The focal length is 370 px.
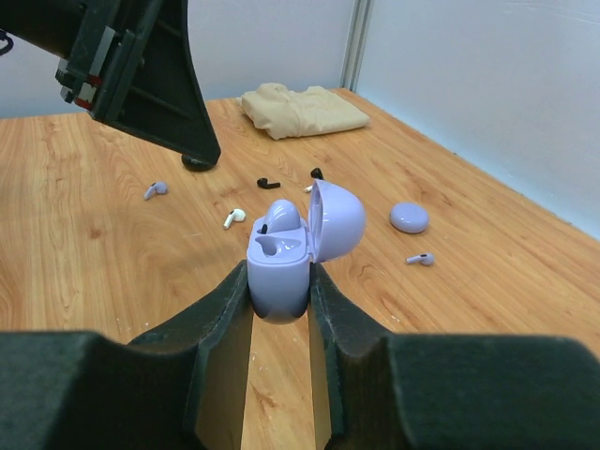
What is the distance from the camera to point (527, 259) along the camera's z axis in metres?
0.45

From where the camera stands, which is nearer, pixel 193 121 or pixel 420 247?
pixel 193 121

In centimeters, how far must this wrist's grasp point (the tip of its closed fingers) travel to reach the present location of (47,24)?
18.5

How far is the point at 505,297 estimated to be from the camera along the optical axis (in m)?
0.39

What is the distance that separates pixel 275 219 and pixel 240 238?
0.30 meters

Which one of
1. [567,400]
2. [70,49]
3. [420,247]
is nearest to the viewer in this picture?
[567,400]

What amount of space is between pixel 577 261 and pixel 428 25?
0.49 meters

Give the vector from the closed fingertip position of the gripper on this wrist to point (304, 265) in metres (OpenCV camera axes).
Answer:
(0.009, -0.006, -0.037)

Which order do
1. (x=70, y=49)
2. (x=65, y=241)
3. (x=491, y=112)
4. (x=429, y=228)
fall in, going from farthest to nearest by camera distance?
1. (x=491, y=112)
2. (x=429, y=228)
3. (x=65, y=241)
4. (x=70, y=49)

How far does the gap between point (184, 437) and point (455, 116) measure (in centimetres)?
73.2

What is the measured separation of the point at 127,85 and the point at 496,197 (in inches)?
21.33

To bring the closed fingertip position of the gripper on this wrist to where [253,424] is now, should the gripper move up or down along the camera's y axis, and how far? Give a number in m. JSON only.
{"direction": "down", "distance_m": 0.128}

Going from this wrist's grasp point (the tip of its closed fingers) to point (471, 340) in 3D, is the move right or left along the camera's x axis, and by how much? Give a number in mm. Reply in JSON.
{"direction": "right", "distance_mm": 23}

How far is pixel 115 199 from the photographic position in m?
0.45

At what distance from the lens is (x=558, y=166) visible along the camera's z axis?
54.7cm

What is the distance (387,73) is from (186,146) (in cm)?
67.7

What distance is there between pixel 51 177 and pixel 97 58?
34.7 cm

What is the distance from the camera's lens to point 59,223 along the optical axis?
40.9 cm

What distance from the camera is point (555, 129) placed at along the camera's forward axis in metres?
0.54

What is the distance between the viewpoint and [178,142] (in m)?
0.24

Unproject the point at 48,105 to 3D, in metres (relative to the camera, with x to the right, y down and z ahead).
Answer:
(-0.433, -0.204, 0.628)

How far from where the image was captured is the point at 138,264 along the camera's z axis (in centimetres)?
37.4

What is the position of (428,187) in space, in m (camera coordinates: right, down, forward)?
(0.203, -0.055, 0.561)

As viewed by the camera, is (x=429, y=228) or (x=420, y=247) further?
(x=429, y=228)

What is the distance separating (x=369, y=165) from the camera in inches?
23.43

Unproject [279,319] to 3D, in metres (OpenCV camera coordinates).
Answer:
(-0.006, 0.032, 0.120)

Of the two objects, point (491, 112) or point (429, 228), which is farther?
point (491, 112)
